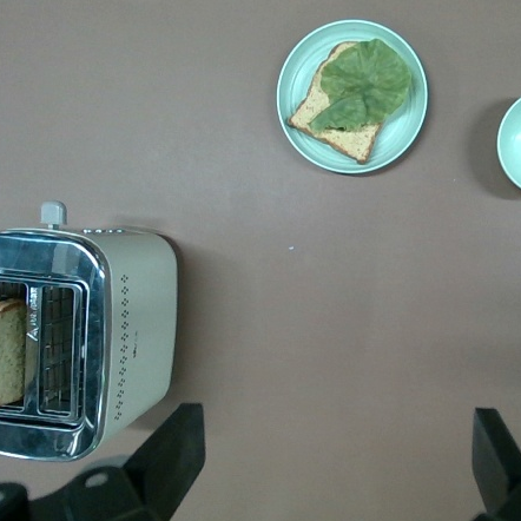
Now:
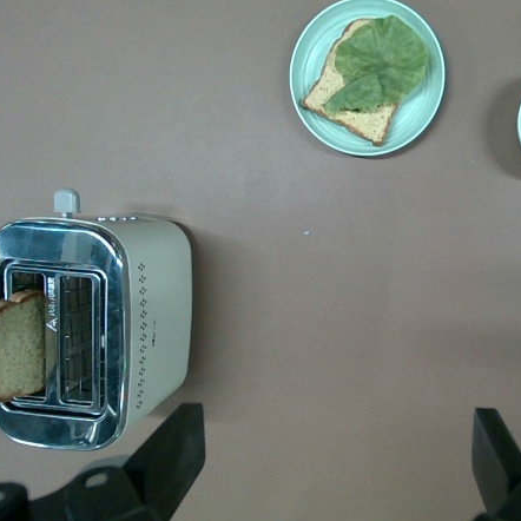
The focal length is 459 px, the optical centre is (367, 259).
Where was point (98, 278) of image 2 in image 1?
[80, 289]
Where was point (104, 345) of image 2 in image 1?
[84, 356]
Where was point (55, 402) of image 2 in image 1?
[33, 412]
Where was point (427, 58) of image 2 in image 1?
[410, 80]
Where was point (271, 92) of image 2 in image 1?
[259, 110]
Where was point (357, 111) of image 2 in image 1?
[342, 130]
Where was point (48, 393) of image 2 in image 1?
[27, 402]
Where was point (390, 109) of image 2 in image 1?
[374, 128]
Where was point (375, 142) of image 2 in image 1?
[359, 160]
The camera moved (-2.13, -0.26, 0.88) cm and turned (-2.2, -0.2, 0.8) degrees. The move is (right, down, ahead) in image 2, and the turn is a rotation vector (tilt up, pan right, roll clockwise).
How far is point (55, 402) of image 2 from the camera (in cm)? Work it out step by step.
Same point in image 1: (33, 412)
Lens distortion: small
Corrected for the turn = (33, 412) rotated by (2.2, 0.2, -0.8) degrees = (41, 397)
Shift in x = 41 - 55 = -14 px
Pixels from centre = 41 - 367 = -326 px
Depth = (focal length * move right - pixels from centre * move ahead) / shift = (459 * (-2.13) - (-326) * 0.88) / (-14) = (-977.67 - (-286.88)) / (-14) = -690.79 / (-14) = 49.3 cm
